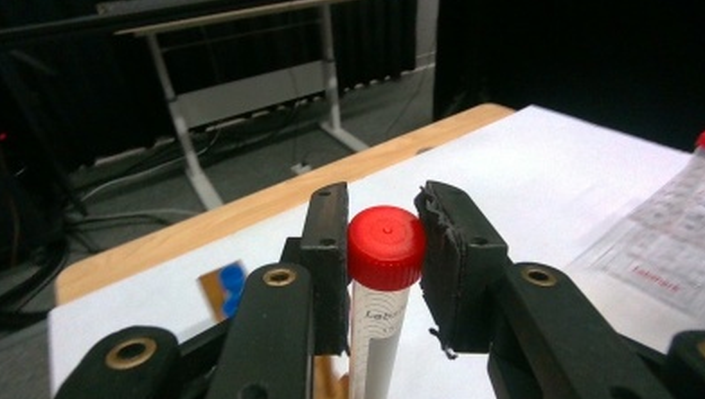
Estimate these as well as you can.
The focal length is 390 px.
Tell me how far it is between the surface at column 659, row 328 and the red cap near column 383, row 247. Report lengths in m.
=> 0.38 m.
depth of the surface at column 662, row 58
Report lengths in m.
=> 0.94 m.
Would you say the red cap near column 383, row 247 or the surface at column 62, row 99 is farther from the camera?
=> The surface at column 62, row 99.
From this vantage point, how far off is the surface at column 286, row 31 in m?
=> 2.06 m.
